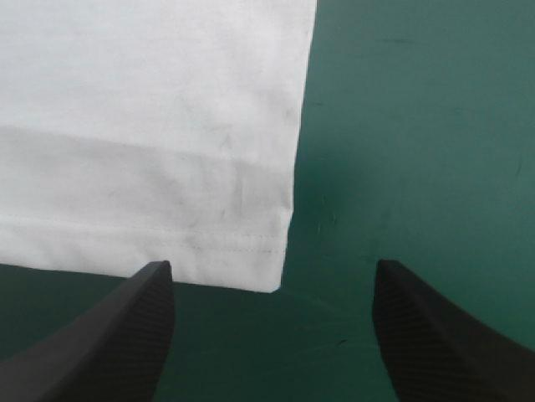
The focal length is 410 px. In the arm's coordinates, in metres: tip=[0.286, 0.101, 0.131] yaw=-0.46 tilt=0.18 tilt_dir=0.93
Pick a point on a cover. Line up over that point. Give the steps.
Cover: pixel (167, 151)
Where the gripper would land: (265, 235)
Offset right in the picture ≈ -0.040 m
Offset up in the picture ≈ 0.035 m
Picture right, in the arm's axes = (cos(yaw), sin(yaw)) = (cos(-0.46), sin(-0.46)) = (0.896, -0.444)
Picture up, in the arm's axes = (-sin(yaw), cos(yaw)) = (0.444, 0.896)
Move = offset right × picture right + offset up × picture up = -0.040 × (0.896, -0.444) + 0.035 × (0.444, 0.896) = (-0.020, 0.049) m
New position = tip + move = (0.286, 0.101) + (-0.020, 0.049) = (0.266, 0.150) m
Length of the move = √((-0.020)² + 0.049²) = 0.053 m
Already lined up (within 0.02 m)? 0.053 ≥ 0.02, so no
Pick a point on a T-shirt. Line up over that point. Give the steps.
T-shirt: pixel (150, 126)
Where the gripper would land: (265, 235)
Offset right in the picture ≈ -0.045 m
Offset up in the picture ≈ 0.044 m
Picture right, in the arm's axes = (cos(yaw), sin(yaw)) = (cos(-0.46), sin(-0.46)) = (0.896, -0.444)
Picture up, in the arm's axes = (-sin(yaw), cos(yaw)) = (0.444, 0.896)
Move = offset right × picture right + offset up × picture up = -0.045 × (0.896, -0.444) + 0.044 × (0.444, 0.896) = (-0.021, 0.059) m
New position = tip + move = (0.286, 0.101) + (-0.021, 0.059) = (0.265, 0.160) m
Length of the move = √((-0.021)² + 0.059²) = 0.063 m
Already lined up (within 0.02 m)? 0.063 ≥ 0.02, so no
